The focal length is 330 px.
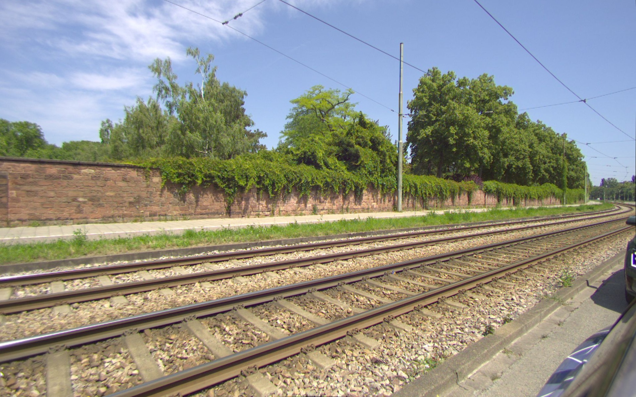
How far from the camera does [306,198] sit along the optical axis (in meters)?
17.9

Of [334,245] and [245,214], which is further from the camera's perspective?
[245,214]

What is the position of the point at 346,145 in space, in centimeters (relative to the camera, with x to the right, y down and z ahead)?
(210, -302, 2100)

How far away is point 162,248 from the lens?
7.57 metres

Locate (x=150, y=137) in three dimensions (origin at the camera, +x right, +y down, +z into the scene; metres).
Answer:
(-18.60, -6.27, 37.45)

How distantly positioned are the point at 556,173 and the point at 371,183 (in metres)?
68.5

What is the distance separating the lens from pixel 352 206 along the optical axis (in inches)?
806

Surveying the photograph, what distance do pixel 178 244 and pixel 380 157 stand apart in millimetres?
16079

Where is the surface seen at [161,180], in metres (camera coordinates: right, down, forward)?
(-6.04, -0.53, 13.01)

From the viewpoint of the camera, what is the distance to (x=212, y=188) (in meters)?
14.4

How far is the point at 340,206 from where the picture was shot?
65.0 feet

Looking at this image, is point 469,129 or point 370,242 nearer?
point 370,242

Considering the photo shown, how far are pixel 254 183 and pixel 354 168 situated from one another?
25.4 ft

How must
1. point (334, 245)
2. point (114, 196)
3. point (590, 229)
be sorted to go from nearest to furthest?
point (334, 245)
point (114, 196)
point (590, 229)

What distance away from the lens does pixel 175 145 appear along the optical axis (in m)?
28.7

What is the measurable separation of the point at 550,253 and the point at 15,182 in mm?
15505

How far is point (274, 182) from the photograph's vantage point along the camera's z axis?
637 inches

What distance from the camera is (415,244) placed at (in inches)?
389

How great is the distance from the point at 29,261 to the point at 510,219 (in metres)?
22.5

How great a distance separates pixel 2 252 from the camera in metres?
6.21

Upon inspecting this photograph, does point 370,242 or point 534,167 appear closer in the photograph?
point 370,242

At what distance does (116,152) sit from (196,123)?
3282 centimetres

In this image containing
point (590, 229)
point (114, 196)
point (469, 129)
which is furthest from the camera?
point (469, 129)
